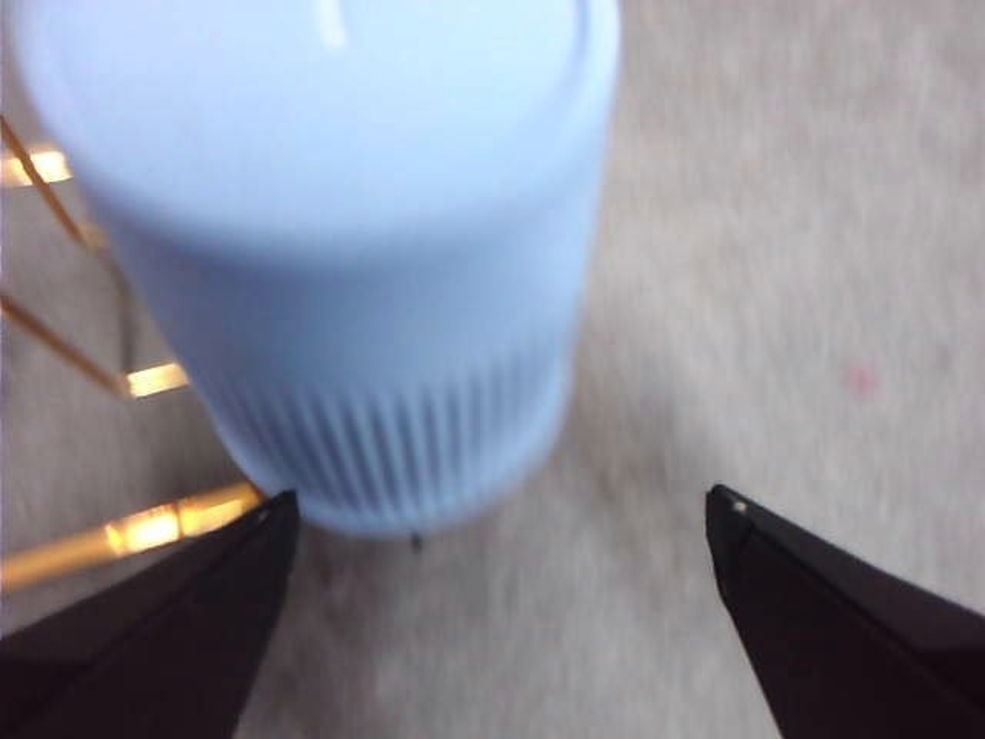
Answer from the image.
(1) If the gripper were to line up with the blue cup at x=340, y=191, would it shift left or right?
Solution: Confirmed: left.
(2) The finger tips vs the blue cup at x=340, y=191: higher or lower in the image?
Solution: In the image, the finger tips appear lower than the blue cup at x=340, y=191.
